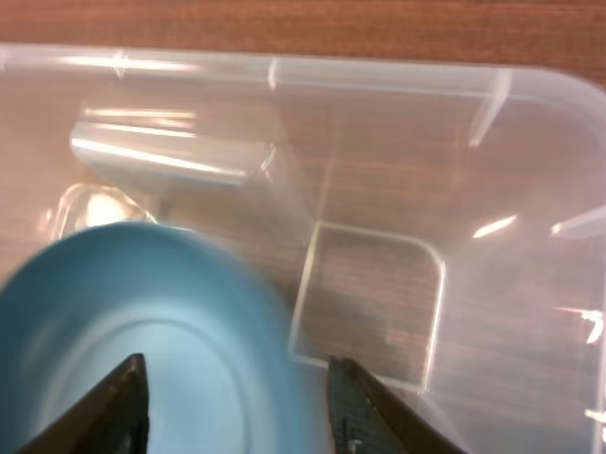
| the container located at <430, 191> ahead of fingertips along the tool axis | 110 mm |
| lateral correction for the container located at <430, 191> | Right |
